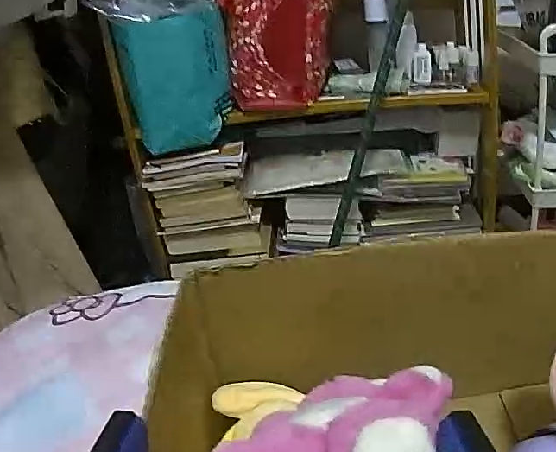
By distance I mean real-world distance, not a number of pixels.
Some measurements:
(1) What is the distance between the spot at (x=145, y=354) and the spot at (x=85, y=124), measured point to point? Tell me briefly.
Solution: Straight line: 79.1 cm.
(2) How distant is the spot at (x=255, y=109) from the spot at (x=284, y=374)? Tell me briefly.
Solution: ~72.4 cm
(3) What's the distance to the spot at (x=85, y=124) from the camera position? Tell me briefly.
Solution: Around 104.6 cm.
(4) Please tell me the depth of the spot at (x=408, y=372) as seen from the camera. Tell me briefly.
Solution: About 18.9 cm.
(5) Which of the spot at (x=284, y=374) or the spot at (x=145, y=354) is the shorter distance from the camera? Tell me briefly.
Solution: The spot at (x=284, y=374) is in front.
